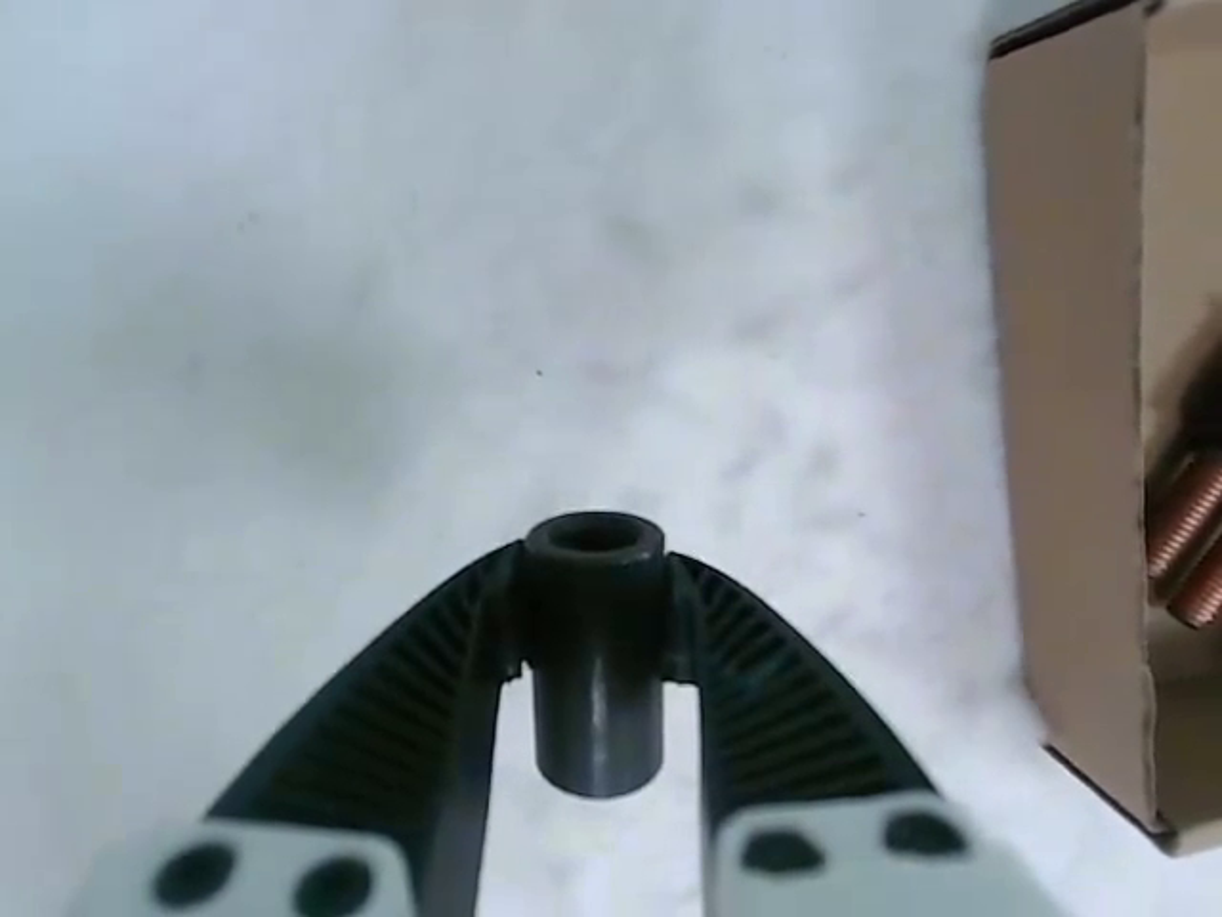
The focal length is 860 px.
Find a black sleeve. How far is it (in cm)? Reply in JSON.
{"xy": [596, 667], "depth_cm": 12.1}
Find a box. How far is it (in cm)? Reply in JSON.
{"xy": [1072, 381], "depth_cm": 16.2}
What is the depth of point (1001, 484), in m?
0.189
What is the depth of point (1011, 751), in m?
0.201
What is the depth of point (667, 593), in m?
0.125
